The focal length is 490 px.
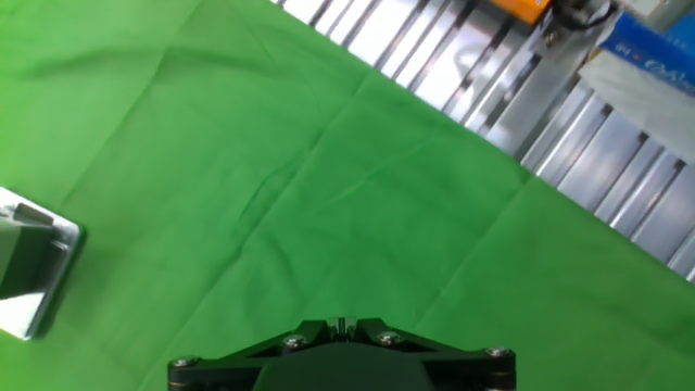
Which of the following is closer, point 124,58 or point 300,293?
point 300,293

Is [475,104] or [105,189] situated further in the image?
[105,189]

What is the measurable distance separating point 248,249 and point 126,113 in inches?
7.33

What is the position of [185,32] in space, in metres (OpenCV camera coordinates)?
(-0.166, -0.159, 0.493)

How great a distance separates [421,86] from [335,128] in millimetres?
92

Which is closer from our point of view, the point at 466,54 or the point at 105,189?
the point at 466,54

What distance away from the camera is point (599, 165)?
0.445 metres

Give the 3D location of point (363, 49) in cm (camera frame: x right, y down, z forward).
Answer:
(1.2, -13.8, 47.8)

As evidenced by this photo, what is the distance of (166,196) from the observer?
488 millimetres

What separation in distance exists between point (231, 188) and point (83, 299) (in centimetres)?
18.8

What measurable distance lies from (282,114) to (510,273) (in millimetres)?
260

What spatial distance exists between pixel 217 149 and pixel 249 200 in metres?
0.060

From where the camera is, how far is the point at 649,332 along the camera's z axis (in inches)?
16.76

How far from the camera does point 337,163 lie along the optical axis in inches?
18.50

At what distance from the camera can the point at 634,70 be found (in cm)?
40.4

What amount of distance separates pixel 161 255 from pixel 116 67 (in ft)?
0.643

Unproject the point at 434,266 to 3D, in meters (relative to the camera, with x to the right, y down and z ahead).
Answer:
(0.078, 0.070, 0.454)

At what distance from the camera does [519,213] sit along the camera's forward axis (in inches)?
17.50

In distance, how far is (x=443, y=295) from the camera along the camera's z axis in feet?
1.483

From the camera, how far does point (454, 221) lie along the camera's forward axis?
0.453 meters

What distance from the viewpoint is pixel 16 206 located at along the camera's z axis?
497 mm
